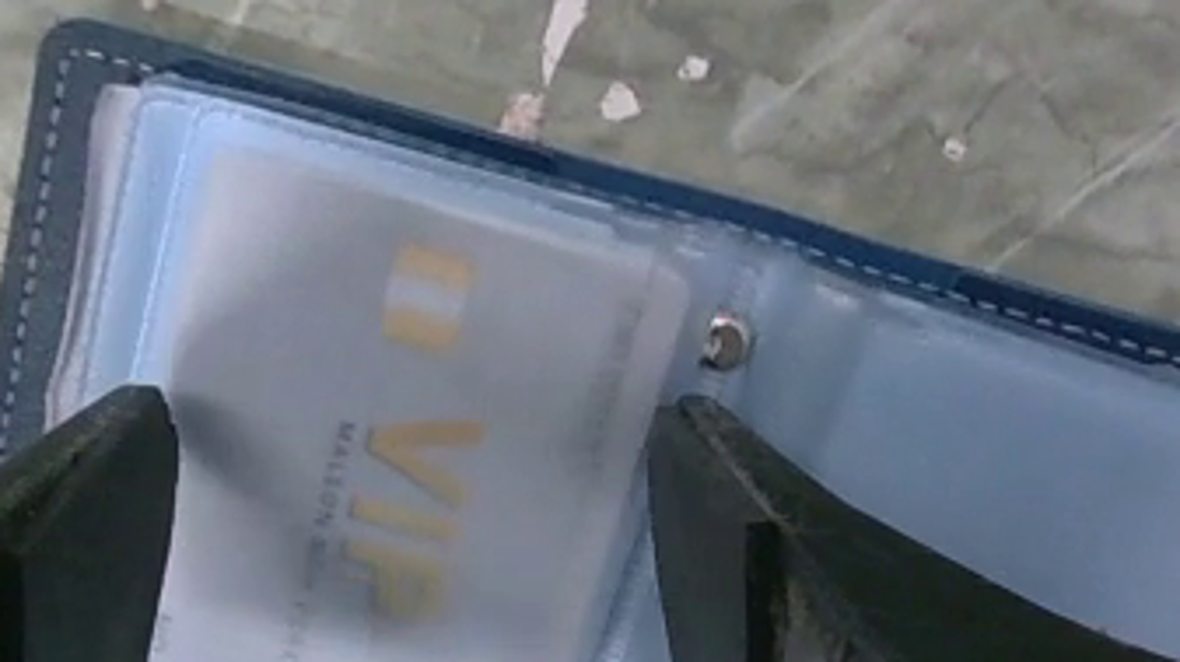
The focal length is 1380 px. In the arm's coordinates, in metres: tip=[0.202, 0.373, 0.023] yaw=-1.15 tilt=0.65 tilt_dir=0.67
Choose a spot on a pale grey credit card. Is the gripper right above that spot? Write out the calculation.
Pale grey credit card: pixel (411, 380)
Where the gripper would land: (448, 390)
Gap right in the picture ~ -0.005 m
Gap up in the picture ~ 0.002 m
Picture right, in the arm's axes = (cos(yaw), sin(yaw)) = (cos(-1.15), sin(-1.15)) = (0.408, -0.913)
Picture up, in the arm's axes = (-sin(yaw), cos(yaw)) = (0.913, 0.408)
Move = gap right * picture right + gap up * picture up = -0.005 * (0.408, -0.913) + 0.002 * (0.913, 0.408) = (0.000, 0.005) m
New position = tip + move = (0.202, 0.373) + (0.000, 0.005) = (0.202, 0.378) m
Length of the move = sqrt(0.000**2 + 0.005**2) = 0.005 m
Lined up (within 0.02 m)? 0.005 < 0.02, so yes
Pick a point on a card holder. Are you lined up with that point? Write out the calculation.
Card holder: pixel (264, 246)
Where the gripper would land: (448, 390)
Gap right in the picture ~ -0.021 m
Gap up in the picture ~ 0.016 m
Picture right, in the arm's axes = (cos(yaw), sin(yaw)) = (cos(-1.15), sin(-1.15)) = (0.408, -0.913)
Picture up, in the arm's axes = (-sin(yaw), cos(yaw)) = (0.913, 0.408)
Move = gap right * picture right + gap up * picture up = -0.021 * (0.408, -0.913) + 0.016 * (0.913, 0.408) = (0.006, 0.026) m
New position = tip + move = (0.202, 0.373) + (0.006, 0.026) = (0.208, 0.399) m
Length of the move = sqrt(0.006**2 + 0.026**2) = 0.027 m
Lined up (within 0.02 m)? 0.027 >= 0.02, so no
